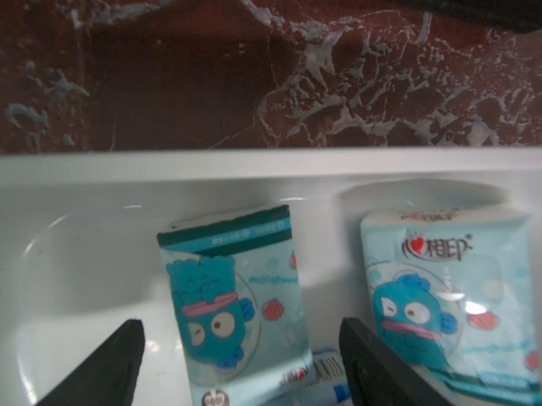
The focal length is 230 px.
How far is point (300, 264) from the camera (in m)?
0.12
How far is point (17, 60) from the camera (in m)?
0.10
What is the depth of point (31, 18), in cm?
9.9
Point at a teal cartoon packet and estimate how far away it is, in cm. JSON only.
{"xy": [229, 260], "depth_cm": 8.8}
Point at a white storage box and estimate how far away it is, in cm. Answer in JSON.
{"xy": [33, 260], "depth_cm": 10.4}
